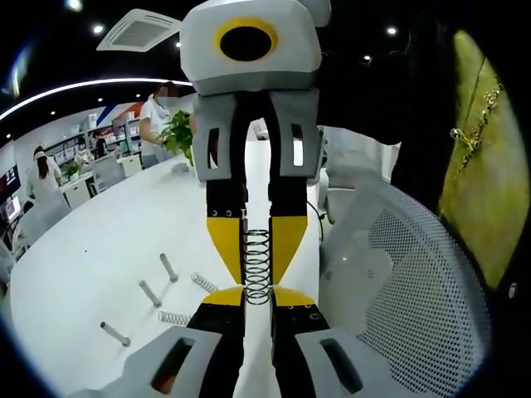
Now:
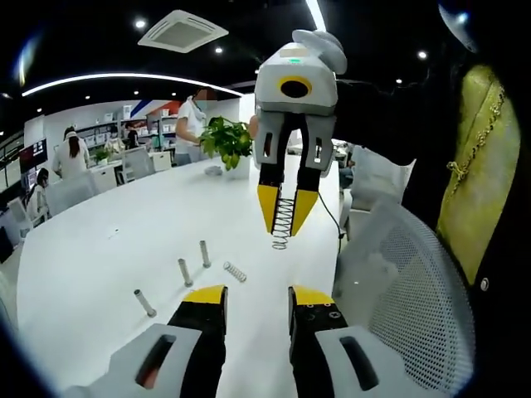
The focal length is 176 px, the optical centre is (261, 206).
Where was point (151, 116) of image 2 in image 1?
[117, 121]
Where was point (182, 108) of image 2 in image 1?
[144, 108]
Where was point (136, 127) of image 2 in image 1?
[103, 134]
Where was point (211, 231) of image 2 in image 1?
[178, 240]
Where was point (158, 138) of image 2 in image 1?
[126, 143]
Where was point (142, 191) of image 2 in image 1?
[109, 202]
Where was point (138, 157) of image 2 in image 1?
[107, 166]
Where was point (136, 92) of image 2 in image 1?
[100, 99]
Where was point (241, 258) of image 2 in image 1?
[210, 264]
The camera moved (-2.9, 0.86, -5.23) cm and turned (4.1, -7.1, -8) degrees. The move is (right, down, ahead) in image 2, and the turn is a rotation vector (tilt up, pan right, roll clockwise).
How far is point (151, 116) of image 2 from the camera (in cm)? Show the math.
In image 1: (117, 121)
Lens distortion: too large to triangulate
Depth by eye ≈ 309.7 cm
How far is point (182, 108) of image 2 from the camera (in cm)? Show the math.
In image 1: (144, 108)
Lens distortion: too large to triangulate
Depth by eye ≈ 131.3 cm
